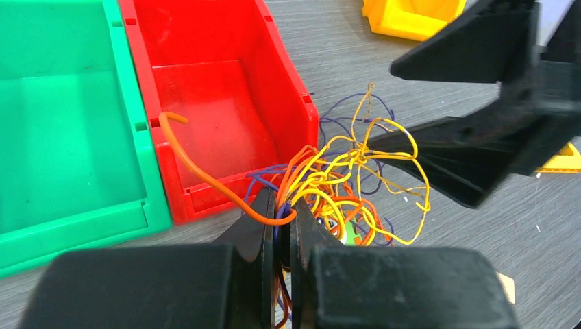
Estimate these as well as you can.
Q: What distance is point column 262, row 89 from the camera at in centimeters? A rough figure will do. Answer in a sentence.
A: The depth at point column 262, row 89 is 29 cm.
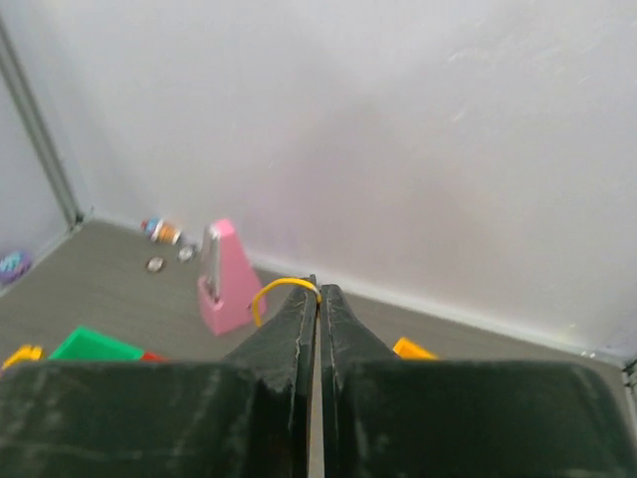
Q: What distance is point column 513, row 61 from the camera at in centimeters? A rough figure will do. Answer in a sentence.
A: The depth at point column 513, row 61 is 53 cm.
